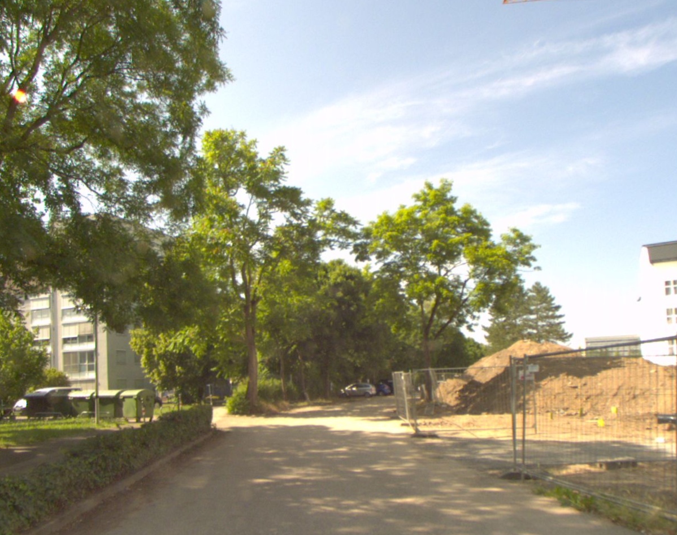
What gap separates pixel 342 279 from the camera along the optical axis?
37.1 meters

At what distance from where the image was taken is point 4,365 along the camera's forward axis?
38.4m

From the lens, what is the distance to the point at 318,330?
1208 inches

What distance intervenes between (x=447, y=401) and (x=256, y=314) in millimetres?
12058

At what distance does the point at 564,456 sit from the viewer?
11.5 m

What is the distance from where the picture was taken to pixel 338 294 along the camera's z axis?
3669 centimetres

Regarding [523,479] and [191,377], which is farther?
[191,377]

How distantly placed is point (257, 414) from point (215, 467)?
14745mm

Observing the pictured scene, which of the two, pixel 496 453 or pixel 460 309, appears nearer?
pixel 496 453

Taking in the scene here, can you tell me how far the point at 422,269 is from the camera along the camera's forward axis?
2542cm

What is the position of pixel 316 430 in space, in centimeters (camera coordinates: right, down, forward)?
(-84, 591, 1806)

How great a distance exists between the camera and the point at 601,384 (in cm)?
2142

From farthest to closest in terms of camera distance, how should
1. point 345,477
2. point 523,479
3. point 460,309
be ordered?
point 460,309 → point 345,477 → point 523,479

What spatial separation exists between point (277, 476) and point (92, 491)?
3.64m

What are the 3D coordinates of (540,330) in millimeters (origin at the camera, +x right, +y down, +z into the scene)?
(29952, 9831, 79345)

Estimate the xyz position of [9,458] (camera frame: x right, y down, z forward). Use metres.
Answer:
(-7.28, 4.14, 10.27)

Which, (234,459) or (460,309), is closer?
(234,459)

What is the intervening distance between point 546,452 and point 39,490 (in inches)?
440

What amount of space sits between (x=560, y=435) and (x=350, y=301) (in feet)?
74.6

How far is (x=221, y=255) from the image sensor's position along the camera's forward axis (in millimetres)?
22984

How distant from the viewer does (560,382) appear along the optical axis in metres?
22.3

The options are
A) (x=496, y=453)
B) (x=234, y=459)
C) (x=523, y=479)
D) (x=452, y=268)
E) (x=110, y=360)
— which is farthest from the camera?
(x=110, y=360)

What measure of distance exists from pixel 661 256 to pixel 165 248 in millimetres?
80822
